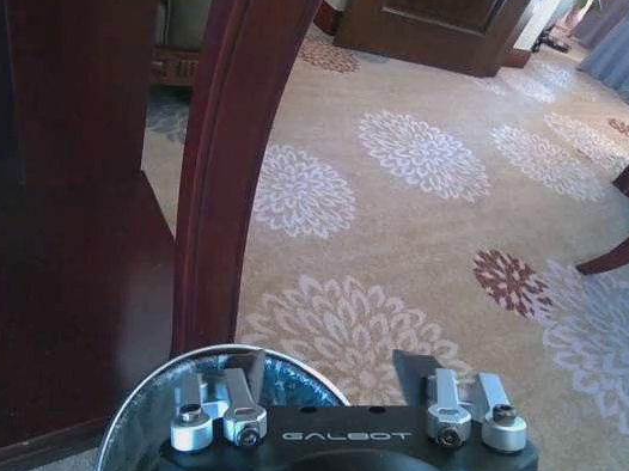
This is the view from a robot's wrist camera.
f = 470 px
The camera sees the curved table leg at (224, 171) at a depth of 0.432 metres.
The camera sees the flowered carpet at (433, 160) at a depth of 1.408 metres.
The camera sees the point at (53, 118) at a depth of 0.676 metres.
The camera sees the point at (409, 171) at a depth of 1.318 metres.
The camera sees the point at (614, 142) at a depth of 2.116 metres.
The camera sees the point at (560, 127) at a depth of 2.028 metres.
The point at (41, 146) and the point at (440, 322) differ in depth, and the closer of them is the point at (41, 146).
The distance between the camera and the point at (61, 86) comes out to 0.655 metres.
